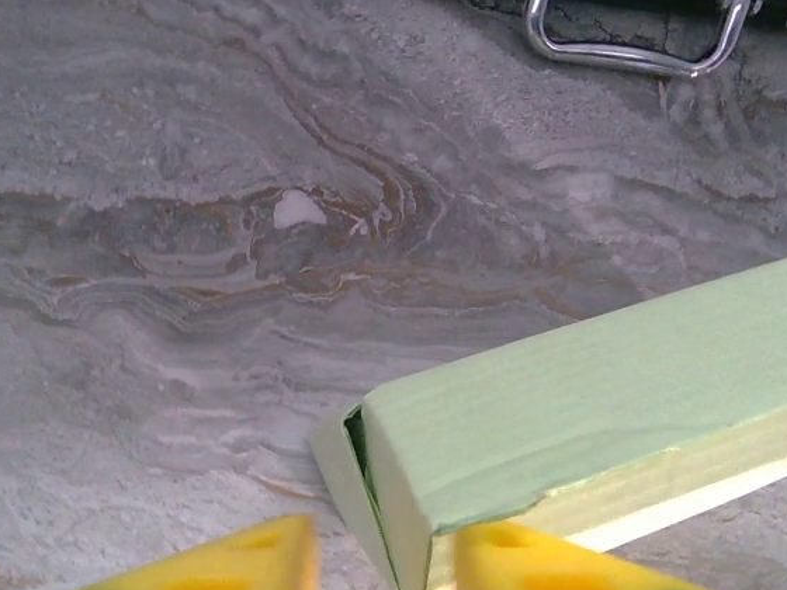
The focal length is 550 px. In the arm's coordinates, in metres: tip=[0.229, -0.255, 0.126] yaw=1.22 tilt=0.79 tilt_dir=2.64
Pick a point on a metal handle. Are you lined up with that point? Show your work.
Metal handle: at (612, 55)
Spot straight below the gripper: (373, 542)
Offset right in the image: about 0.128 m
Offset up in the image: about 0.217 m
Image right, in the arm's axes = (cos(yaw), sin(yaw)) = (cos(1.22), sin(1.22)) = (0.344, 0.939)
Image up, in the arm's axes = (-sin(yaw), cos(yaw)) = (-0.939, 0.344)
Move = offset right * image right + offset up * image up = 0.128 * (0.344, 0.939) + 0.217 * (-0.939, 0.344) = (-0.160, 0.195) m
Target = tip + move = (0.229, -0.255) + (-0.160, 0.195) = (0.069, -0.060) m
Distance to move = sqrt((-0.160)^2 + 0.195^2) = 0.252 m
Lined up (within 0.02 m)? 0.252 >= 0.02, so no
